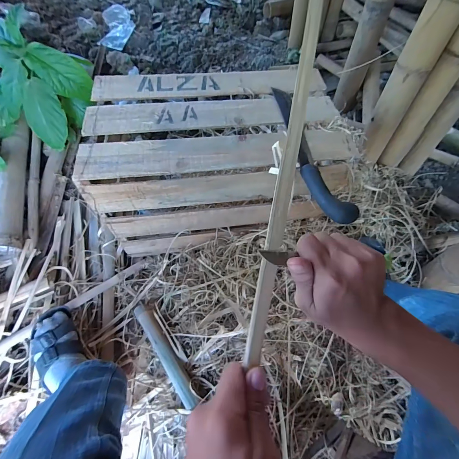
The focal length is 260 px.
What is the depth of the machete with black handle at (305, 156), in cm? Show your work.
Edges: (271, 89), (351, 223)
Physical size ≈ 33.8 cm
Size in pixels = √((351 - 271)² + (223 - 89)²) = 156 px
Depth = focal length × physical size / size in pixels = 260 × 33.8 / 156 = 56.3 cm
